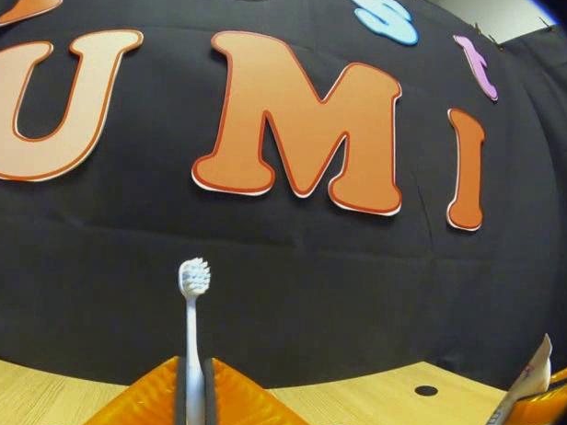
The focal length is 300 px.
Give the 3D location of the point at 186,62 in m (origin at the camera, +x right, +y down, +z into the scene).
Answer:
(-0.144, -0.298, 0.426)

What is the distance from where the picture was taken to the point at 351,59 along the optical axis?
1.837 feet

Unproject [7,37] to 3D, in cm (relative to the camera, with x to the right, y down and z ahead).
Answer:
(-49.5, -43.5, 28.5)

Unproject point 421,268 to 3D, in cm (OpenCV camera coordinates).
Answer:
(32.4, 13.2, 61.3)

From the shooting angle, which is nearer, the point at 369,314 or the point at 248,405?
the point at 248,405

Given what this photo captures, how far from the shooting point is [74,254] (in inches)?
14.25

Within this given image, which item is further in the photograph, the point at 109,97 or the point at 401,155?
the point at 401,155

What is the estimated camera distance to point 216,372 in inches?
4.34

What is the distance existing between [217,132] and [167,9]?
0.320 m

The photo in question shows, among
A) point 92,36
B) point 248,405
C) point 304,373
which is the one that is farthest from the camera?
point 304,373

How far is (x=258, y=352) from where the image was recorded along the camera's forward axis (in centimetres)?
48.1

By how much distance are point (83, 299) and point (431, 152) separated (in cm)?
78.0

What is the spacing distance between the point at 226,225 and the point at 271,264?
10.6 cm

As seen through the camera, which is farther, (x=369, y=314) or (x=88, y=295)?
(x=369, y=314)

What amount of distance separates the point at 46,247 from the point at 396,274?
65.8 cm

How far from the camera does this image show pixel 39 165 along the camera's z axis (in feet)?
1.107

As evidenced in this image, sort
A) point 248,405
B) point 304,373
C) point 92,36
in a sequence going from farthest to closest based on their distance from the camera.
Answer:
point 304,373
point 92,36
point 248,405

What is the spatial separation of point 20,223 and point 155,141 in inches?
10.69

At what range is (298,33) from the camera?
514 mm

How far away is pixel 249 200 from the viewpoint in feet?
1.523

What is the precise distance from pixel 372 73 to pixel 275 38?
22.2cm

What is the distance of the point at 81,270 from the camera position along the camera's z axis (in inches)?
14.43

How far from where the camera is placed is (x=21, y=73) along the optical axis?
312mm
